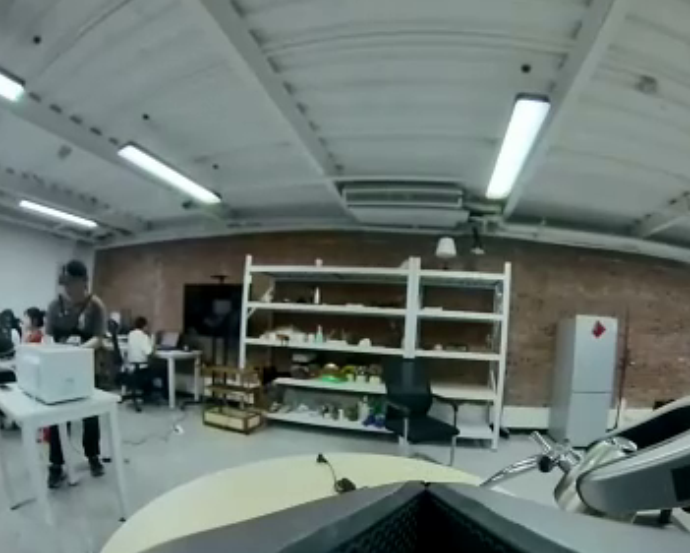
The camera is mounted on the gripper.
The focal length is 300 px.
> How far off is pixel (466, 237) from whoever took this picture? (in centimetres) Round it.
Somewhere near 352 cm.
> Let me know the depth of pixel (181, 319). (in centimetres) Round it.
Its depth is about 448 cm.
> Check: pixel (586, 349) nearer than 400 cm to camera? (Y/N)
Y
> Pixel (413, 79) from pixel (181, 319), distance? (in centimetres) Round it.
About 436 cm.
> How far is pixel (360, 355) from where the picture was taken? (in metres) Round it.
Roughly 3.46 m.
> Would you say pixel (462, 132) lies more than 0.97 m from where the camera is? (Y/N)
Y
